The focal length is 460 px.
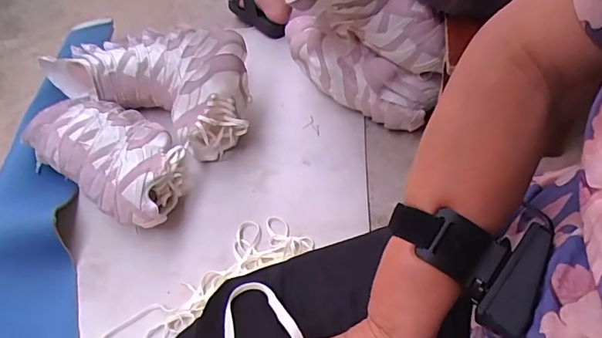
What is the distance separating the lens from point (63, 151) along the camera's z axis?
0.873 metres

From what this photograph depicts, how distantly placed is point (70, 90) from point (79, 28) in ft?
0.597

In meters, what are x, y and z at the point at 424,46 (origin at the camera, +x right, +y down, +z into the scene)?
(0.227, -0.224, 0.847)

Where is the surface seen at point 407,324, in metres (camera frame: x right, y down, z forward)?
(0.064, 0.094, 0.280)

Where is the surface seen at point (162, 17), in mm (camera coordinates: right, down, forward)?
(-367, -402, 1223)

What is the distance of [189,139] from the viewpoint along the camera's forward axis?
0.922 meters

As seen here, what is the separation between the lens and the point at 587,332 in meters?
0.247

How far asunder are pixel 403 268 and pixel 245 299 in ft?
0.656

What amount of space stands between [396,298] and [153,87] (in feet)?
2.772

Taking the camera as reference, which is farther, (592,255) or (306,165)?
(306,165)

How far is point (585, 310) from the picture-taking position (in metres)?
0.255

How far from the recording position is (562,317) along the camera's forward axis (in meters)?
0.261

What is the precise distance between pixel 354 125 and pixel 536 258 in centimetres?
73.1

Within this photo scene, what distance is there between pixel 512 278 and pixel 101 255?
76.8 centimetres

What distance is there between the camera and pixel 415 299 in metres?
0.281

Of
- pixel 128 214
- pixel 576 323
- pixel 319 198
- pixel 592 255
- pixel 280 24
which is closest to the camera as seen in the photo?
pixel 592 255

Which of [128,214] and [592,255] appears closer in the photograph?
[592,255]

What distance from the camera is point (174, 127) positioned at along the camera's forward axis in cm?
93.6

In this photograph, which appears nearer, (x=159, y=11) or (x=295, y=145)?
(x=295, y=145)

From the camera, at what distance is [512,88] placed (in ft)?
0.892

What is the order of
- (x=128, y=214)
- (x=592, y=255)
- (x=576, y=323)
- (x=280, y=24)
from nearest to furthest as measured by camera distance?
1. (x=592, y=255)
2. (x=576, y=323)
3. (x=128, y=214)
4. (x=280, y=24)

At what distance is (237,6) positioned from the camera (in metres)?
1.143

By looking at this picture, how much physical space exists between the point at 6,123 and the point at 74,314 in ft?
1.783
